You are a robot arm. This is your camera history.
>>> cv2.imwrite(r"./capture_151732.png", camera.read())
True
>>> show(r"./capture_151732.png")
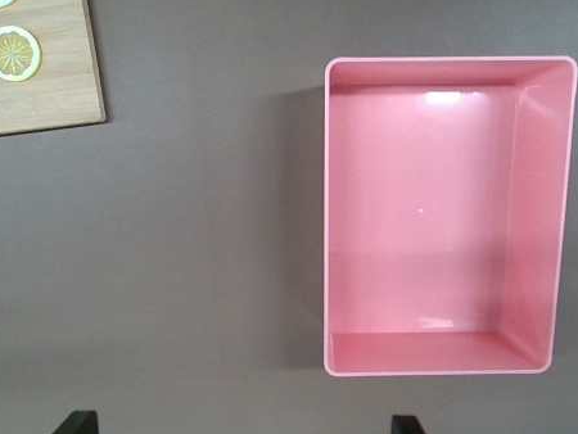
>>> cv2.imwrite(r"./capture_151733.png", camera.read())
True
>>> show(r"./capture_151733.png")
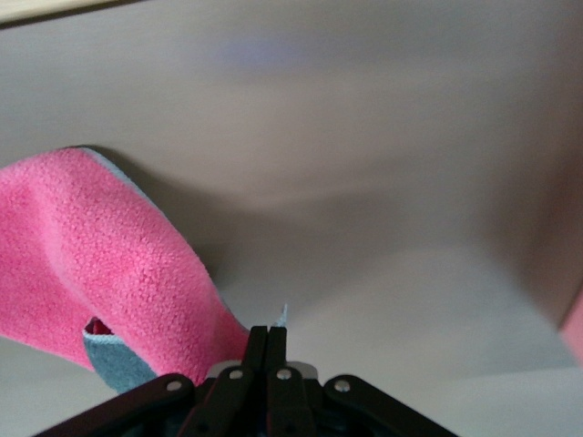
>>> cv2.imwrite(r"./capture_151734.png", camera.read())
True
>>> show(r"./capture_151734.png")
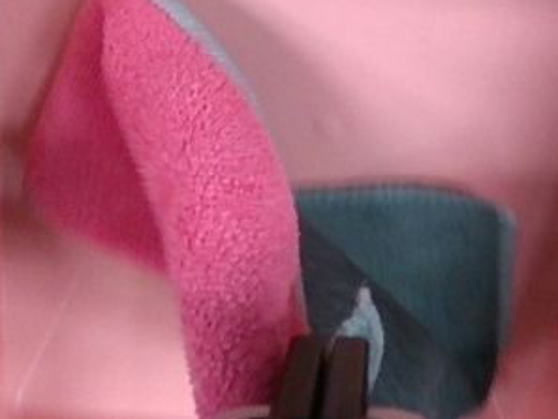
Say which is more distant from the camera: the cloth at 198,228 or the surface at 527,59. The surface at 527,59.
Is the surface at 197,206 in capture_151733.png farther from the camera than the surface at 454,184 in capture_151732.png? No.
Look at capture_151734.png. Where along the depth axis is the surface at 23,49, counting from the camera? 9.6 in.
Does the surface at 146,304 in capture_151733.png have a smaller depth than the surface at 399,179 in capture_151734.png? Yes.
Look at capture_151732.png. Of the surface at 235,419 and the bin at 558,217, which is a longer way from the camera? The surface at 235,419.
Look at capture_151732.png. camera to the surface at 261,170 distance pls 23.2 in.
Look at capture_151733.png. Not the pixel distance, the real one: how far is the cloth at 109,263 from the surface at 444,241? 7.7 in.
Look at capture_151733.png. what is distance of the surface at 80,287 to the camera 6.3 in.
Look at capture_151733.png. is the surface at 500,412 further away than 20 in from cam No.
